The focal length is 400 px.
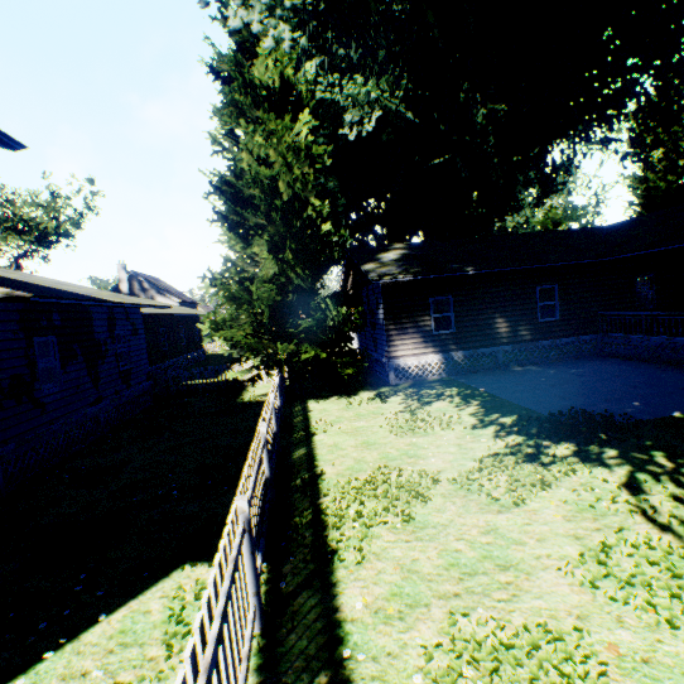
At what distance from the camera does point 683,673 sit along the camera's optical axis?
11.2ft

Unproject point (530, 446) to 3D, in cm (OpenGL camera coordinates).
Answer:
(417, -229, -881)

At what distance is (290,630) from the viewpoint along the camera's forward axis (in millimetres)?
4436

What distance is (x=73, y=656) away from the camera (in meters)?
4.49

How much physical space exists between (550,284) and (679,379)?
6.54 m

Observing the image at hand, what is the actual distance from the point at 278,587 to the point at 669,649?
13.4 feet

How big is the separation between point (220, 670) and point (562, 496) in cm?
573

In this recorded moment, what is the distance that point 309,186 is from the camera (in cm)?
1463

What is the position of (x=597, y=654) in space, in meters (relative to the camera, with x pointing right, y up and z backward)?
(2.35, -2.86, -3.66)

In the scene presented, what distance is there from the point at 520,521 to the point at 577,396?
7.84m

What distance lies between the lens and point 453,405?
12880 millimetres

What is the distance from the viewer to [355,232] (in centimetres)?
4813

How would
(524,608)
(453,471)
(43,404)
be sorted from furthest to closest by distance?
(43,404) > (453,471) > (524,608)

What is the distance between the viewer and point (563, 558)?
505 cm

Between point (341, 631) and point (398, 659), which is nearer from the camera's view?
point (398, 659)

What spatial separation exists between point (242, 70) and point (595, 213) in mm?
69003

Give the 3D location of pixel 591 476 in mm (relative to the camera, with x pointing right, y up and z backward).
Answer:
(4414, -2373, -7032)

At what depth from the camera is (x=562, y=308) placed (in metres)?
18.1

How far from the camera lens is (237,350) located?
16.4 meters

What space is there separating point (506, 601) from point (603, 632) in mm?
923

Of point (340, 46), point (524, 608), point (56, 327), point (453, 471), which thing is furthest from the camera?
point (56, 327)

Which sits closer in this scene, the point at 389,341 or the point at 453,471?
the point at 453,471

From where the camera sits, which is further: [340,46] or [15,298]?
[15,298]
